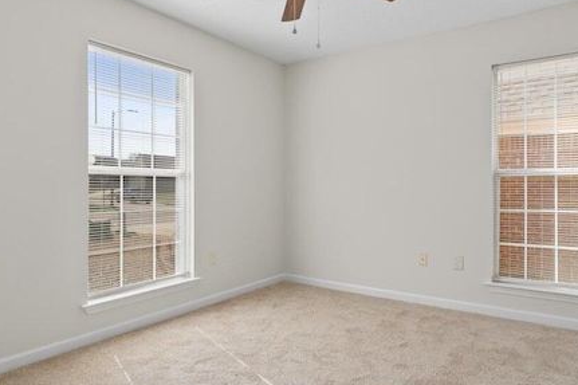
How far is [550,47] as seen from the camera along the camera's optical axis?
10.8 feet

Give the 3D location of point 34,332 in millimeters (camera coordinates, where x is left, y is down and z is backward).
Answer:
(1682, 924, -2796)

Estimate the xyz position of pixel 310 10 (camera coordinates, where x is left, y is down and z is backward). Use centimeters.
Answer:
(-18, -151, -337)

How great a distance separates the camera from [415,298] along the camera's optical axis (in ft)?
13.1

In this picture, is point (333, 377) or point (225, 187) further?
point (225, 187)

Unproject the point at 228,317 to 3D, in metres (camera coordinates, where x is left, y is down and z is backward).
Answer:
(0.53, 1.10, -3.65)

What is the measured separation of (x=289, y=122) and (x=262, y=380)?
3.18m

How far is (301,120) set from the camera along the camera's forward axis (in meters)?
4.85

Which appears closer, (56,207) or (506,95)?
(56,207)

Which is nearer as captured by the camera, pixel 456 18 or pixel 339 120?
pixel 456 18

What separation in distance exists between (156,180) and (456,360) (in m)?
2.76

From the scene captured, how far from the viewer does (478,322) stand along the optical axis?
11.1ft

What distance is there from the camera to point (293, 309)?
12.6 feet

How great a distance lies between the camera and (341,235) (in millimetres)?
4526

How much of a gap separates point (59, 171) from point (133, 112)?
80cm

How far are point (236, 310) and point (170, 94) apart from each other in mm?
2073

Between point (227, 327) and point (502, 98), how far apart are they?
10.2 feet

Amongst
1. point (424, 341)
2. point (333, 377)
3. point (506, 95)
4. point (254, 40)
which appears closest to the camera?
point (333, 377)

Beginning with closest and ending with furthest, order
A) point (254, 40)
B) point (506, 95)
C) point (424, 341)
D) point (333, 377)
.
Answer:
point (333, 377) < point (424, 341) < point (506, 95) < point (254, 40)

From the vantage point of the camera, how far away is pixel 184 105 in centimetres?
387

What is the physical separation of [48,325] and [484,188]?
3.61m

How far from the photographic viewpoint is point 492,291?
357 cm

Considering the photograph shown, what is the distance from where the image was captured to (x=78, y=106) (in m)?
3.04
